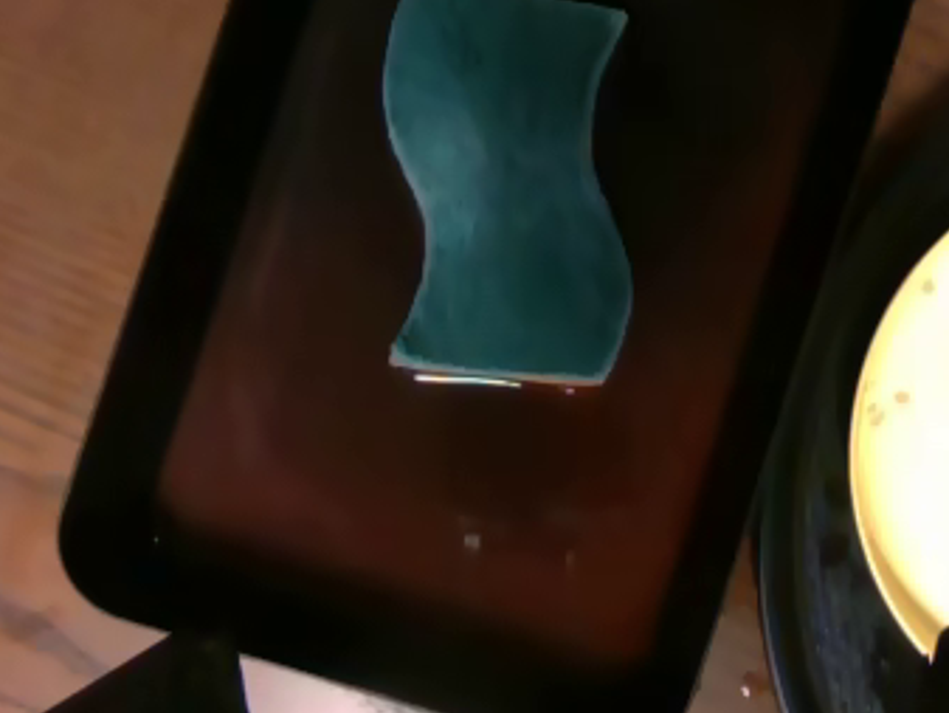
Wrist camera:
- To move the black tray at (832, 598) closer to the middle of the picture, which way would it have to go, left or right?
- Left.
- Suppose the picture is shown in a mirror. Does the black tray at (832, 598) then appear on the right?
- No.
